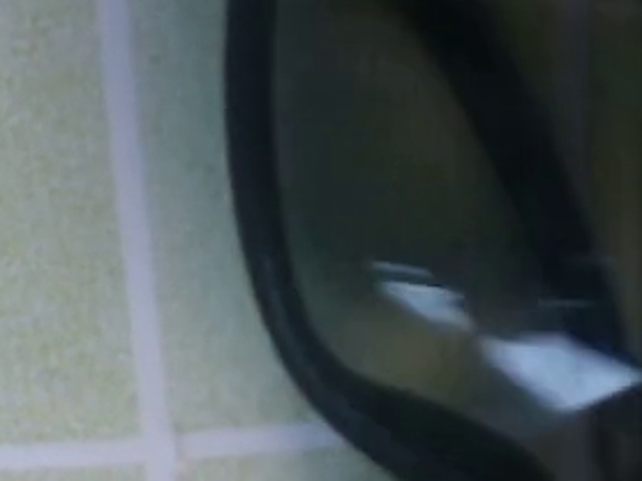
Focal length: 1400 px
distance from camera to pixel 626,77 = 13.5 cm
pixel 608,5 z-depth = 13.4 cm
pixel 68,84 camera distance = 13.1 cm
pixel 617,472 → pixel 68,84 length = 6.6 cm
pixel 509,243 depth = 13.7 cm
